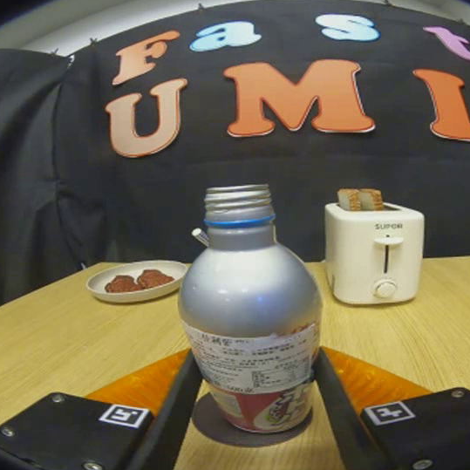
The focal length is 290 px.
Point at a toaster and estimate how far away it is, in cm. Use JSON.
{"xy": [374, 253], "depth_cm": 36.2}
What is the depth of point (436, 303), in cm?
34.6
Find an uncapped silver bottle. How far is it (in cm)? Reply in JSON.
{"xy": [250, 303], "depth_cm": 9.9}
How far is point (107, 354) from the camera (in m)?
0.316
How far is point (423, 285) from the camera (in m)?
0.415
